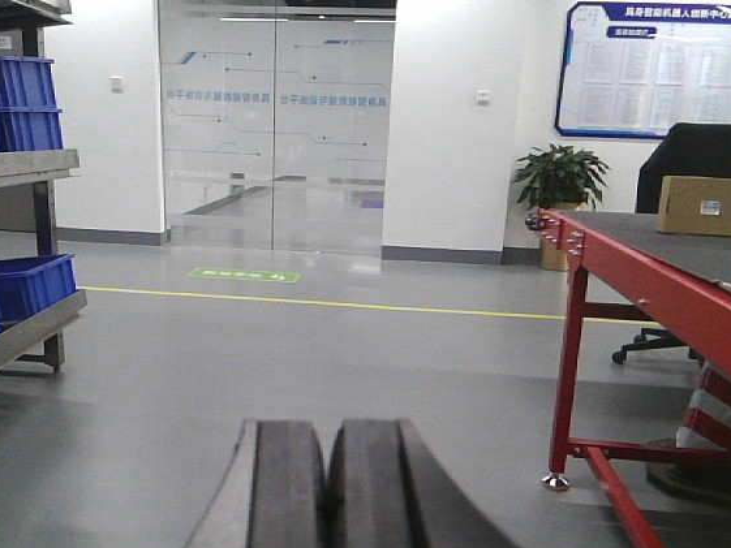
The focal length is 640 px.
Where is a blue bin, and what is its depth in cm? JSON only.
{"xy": [24, 129], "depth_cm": 205.2}
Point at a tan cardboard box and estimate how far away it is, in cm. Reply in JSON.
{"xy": [699, 205], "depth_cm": 168.6}
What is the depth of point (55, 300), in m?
2.262
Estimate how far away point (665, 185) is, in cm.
173.0
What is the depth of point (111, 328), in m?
3.129
